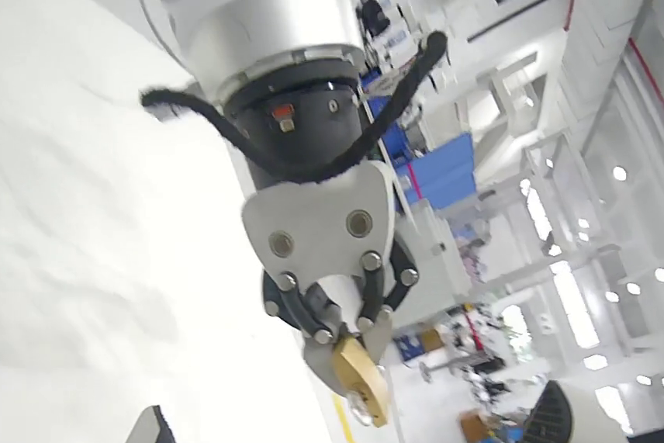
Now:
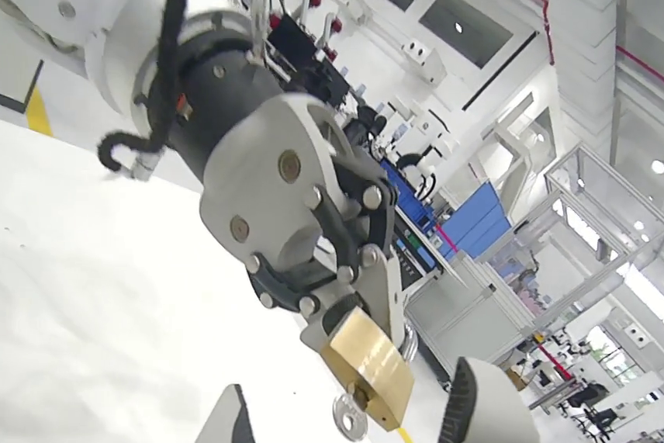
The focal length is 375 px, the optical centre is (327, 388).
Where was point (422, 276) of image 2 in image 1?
hidden
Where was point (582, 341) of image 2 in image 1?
[499, 316]
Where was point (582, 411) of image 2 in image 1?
[480, 378]
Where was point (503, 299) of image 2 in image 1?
[450, 261]
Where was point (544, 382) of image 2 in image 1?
[458, 345]
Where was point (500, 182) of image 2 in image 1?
[479, 135]
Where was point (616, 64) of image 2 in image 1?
[622, 56]
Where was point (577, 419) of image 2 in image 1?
[473, 384]
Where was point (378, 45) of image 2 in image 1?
out of view
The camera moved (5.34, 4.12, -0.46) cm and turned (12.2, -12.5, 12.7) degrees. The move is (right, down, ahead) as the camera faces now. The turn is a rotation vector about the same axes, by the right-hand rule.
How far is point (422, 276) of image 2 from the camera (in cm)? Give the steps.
In image 1: hidden, so can't triangulate
Depth by eye ~ 293.9 cm
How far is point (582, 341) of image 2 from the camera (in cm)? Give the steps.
In image 1: (499, 316)
Lens distortion: small
Without the rotation = (499, 316) rotated by (-12.2, 12.5, -12.7) degrees = (589, 343)
Shift in x = 589 - 582 = 7 px, too small to triangulate
Depth by eye ~ 554.5 cm
